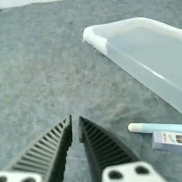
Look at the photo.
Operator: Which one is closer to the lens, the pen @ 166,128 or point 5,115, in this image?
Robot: the pen @ 166,128
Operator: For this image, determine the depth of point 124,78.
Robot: 23.1 cm
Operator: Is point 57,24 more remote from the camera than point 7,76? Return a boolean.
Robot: true
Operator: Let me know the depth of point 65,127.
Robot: 11.0 cm
